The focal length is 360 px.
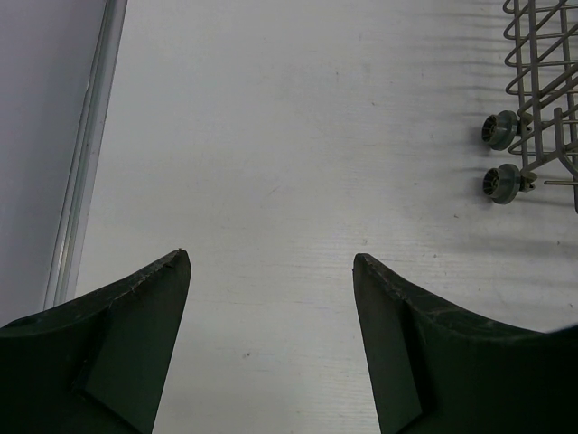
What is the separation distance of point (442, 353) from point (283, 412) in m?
0.264

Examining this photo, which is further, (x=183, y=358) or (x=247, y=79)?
(x=247, y=79)

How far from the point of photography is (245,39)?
0.370 meters

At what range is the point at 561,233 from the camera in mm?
323

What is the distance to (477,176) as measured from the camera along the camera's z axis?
336 millimetres

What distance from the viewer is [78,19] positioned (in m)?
0.371

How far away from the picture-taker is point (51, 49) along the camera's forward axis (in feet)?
1.098

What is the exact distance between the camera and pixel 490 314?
0.307 meters

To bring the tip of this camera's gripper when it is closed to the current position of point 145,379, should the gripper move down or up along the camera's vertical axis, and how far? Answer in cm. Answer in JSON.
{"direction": "down", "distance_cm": 3.1}

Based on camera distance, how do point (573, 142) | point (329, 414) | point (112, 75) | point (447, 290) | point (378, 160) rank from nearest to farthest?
point (573, 142), point (329, 414), point (447, 290), point (378, 160), point (112, 75)

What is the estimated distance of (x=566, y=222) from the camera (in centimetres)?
32.5

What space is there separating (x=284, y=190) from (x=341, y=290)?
105 millimetres

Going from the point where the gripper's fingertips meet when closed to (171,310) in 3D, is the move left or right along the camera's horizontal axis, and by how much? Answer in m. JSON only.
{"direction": "left", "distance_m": 0.034}

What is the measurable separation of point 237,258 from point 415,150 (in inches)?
7.81

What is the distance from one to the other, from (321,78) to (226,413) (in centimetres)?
32.3

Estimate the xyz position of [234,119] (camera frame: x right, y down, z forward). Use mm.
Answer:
(-47, -99, 349)

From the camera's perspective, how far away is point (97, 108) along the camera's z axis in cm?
36.1

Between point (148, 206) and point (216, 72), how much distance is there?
0.153m

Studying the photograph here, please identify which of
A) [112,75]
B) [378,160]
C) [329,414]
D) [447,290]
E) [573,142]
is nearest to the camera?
[573,142]

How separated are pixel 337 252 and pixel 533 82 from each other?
0.241 m

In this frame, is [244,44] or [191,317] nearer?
[191,317]

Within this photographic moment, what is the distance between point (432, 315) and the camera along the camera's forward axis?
79 mm

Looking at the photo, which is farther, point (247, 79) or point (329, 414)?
point (247, 79)

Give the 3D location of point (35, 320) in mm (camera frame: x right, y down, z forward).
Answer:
(-54, 22, 77)

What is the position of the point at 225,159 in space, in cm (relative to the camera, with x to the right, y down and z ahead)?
(-5.4, -5.8, 34.0)

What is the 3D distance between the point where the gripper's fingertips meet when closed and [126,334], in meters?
0.068

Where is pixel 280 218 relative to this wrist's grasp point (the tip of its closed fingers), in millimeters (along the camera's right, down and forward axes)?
(4, -19, 177)
